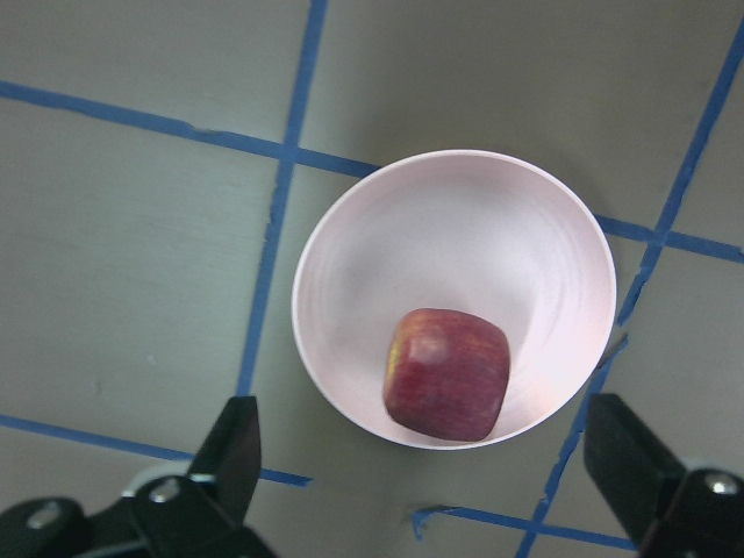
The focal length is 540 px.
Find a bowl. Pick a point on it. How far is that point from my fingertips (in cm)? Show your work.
Where the fingertips would meet: at (420, 409), depth ≈ 15.9 cm
Bowl: at (471, 231), depth ≈ 33.8 cm
Forward = object depth − fingertip depth = 33.8 − 15.9 = 17.9 cm
Right of the fingertips ≈ 4.4 cm
Down from the fingertips ≈ -6.7 cm
Straight-line distance = √(forward² + right² + down²) = √(17.9² + 4.4² + (-6.7)²) = 19.6 cm
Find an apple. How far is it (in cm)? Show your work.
Location: (448, 359)
Edges: (431, 434), (462, 312)
Span in pixels = √((462 − 431)² + (434 − 312)²) = 126 px
Real span ≈ 7.2 cm
Distance from the camera = focal length × real span / span in pixels = 540 × 7.2 / 126 = 30.9 cm
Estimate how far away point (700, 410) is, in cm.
38.0
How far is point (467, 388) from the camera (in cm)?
28.9
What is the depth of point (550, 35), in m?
0.31
